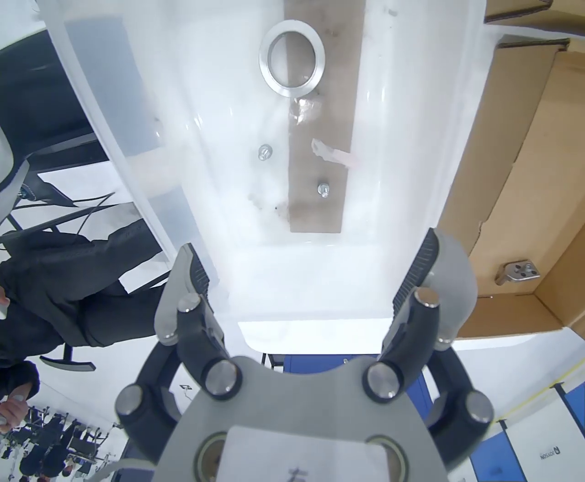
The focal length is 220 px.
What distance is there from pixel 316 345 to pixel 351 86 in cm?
42.9

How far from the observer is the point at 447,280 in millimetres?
84

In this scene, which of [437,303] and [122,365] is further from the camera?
[122,365]

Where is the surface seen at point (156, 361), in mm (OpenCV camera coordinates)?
(-54, 49, 74)

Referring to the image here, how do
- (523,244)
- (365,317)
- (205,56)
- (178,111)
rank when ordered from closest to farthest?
(205,56) → (178,111) → (523,244) → (365,317)

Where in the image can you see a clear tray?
(411, 137)

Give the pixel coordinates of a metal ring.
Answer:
[292, 57]

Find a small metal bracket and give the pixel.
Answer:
[518, 271]

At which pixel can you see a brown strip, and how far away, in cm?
(323, 113), 19.3 cm

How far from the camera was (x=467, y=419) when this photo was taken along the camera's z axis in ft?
0.194

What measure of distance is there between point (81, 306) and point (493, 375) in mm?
3337

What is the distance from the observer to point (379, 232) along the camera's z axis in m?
0.270

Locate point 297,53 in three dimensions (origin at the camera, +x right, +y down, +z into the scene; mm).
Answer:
(-5, -137, 168)

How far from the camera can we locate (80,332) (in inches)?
28.12

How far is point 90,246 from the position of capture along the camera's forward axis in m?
0.652

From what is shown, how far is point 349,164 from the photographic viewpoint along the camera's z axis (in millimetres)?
221

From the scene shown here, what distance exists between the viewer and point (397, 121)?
19.8 centimetres

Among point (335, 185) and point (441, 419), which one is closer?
point (441, 419)

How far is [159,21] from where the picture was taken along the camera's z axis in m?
0.151

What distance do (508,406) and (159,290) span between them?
452.5 cm

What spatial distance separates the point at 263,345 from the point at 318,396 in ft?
1.404
